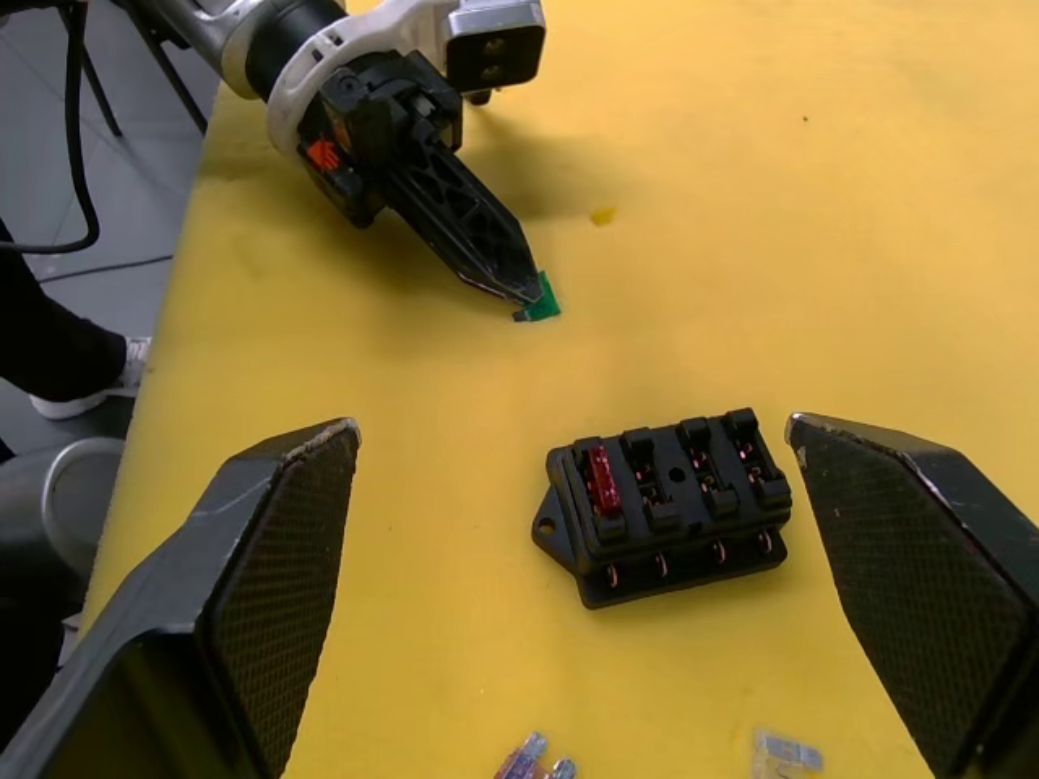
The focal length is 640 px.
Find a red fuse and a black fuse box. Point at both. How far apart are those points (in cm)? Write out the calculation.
Red fuse: at (604, 487), depth ≈ 17.1 cm
Black fuse box: at (661, 510), depth ≈ 17.0 cm
Gap in the image plane ≈ 1.6 cm
Depth gap = 17.1 - 17.0 = 0.1 cm
Distance = √(gap in the image plane² + depth gap²) = √(1.6² + 0.1²) = 1.6 cm
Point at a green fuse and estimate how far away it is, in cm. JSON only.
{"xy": [546, 307], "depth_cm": 25.0}
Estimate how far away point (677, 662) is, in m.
0.18
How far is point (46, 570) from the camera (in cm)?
32.1
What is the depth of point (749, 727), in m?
0.17
